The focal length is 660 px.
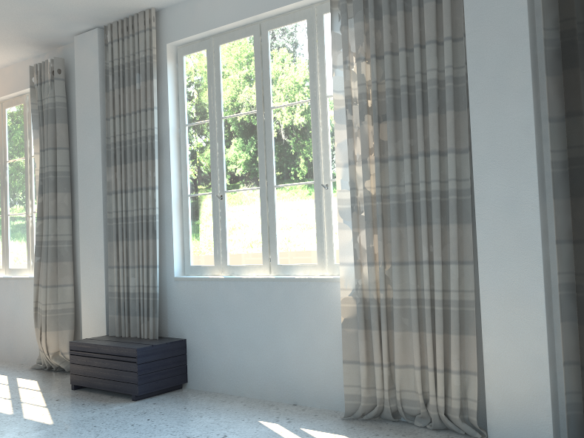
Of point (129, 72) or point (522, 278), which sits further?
point (129, 72)

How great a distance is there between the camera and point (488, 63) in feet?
12.2

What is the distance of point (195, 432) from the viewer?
13.8 ft

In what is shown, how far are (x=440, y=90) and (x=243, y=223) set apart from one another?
6.52 ft

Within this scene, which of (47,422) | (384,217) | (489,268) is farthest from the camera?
(47,422)

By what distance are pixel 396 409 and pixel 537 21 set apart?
8.20 ft

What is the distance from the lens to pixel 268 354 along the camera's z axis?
195 inches

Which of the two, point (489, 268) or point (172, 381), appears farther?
point (172, 381)

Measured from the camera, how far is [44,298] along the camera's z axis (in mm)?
6358

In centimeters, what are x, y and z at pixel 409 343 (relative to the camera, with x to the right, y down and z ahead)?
(74, 78, 411)

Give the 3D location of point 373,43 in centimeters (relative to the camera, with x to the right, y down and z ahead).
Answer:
(53, -114, 423)

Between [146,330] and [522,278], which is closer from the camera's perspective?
[522,278]

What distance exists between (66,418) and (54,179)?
2.56m

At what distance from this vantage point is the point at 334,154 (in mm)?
4674

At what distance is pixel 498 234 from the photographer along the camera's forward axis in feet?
12.0

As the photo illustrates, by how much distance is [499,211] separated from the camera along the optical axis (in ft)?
12.0

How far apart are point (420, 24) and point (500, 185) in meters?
1.16

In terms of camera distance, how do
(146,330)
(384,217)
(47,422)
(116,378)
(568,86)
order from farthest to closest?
(146,330)
(116,378)
(47,422)
(384,217)
(568,86)

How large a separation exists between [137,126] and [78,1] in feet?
3.65

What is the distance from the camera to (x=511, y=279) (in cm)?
362

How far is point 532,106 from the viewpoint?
354 cm

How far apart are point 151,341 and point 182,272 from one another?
2.05 ft

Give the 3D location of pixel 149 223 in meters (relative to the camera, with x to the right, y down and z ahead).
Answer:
(-1.21, 0.03, 5.64)
